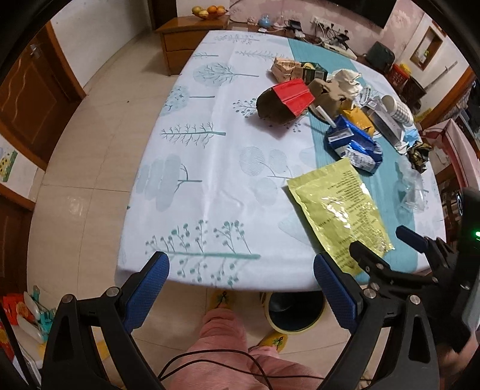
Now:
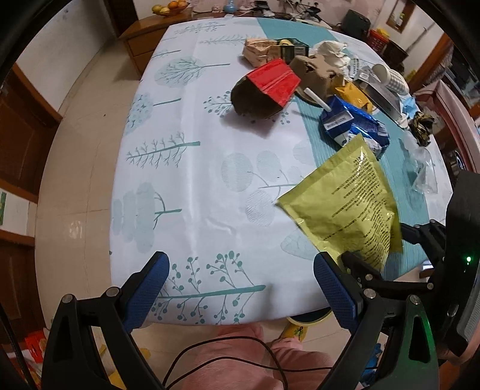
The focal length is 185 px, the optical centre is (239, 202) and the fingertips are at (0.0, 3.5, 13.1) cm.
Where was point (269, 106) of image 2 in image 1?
[285, 115]
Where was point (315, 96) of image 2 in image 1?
[324, 113]
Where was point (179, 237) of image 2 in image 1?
[195, 202]
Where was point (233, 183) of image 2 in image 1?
[247, 168]
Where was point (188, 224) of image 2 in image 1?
[205, 193]
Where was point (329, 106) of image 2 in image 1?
[335, 123]
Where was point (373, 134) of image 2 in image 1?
[369, 151]
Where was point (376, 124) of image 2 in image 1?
[373, 144]
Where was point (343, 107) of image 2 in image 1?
[346, 125]
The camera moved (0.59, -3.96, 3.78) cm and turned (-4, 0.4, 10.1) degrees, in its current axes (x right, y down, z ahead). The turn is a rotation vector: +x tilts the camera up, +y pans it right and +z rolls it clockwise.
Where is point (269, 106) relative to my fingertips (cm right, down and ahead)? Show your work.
Same point in image 1: (285, 115)
Lens distortion: too large to triangulate
Estimated depth ≈ 17.5 cm
Right of the camera ≈ 3.1 cm
Down from the camera ≈ -10.2 cm
Offset = (right, down, depth) − fingertips = (3.1, -10.2, 17.5) − (0.0, 3.5, 13.1) = (3.1, -13.7, 4.4) cm
If I closed now, would that point be between the fingertips? no
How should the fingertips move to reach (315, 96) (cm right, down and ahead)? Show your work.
Same point in image 1: (324, 113)
Lens distortion: too large to triangulate
Estimated depth ≈ 18.9 cm
Right of the camera ≈ 9.5 cm
Down from the camera ≈ -13.3 cm
Offset = (right, down, depth) − fingertips = (9.5, -13.3, 18.9) − (0.0, 3.5, 13.1) = (9.5, -16.8, 5.8) cm
If I closed now, would that point be between the fingertips? no
